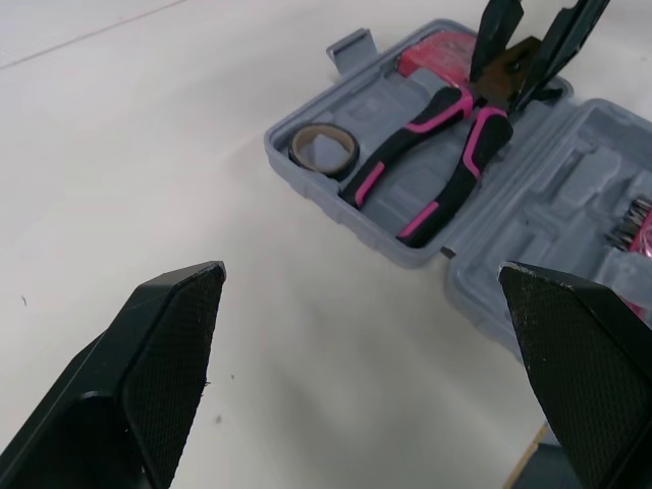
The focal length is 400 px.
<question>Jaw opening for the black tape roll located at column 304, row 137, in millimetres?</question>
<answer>roughly 42 millimetres</answer>
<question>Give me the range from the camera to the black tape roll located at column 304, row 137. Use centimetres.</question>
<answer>roughly 24.6 centimetres</answer>
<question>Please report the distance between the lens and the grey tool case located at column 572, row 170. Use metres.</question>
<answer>roughly 0.243 metres</answer>
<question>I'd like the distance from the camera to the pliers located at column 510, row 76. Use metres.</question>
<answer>roughly 0.231 metres</answer>
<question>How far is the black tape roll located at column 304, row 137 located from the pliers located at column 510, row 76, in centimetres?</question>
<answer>roughly 12.7 centimetres</answer>
